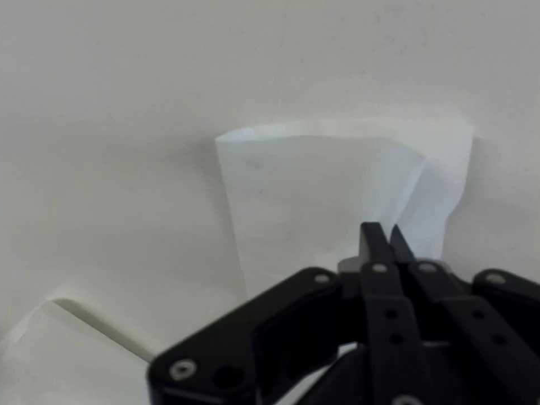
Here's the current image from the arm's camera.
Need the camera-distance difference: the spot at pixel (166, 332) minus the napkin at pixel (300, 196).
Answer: ~2.6 in.
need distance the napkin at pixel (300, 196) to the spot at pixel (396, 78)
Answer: ~3.0 in.
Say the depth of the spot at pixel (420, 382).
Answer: ~2.8 in.
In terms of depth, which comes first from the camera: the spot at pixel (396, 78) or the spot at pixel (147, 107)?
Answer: The spot at pixel (396, 78).
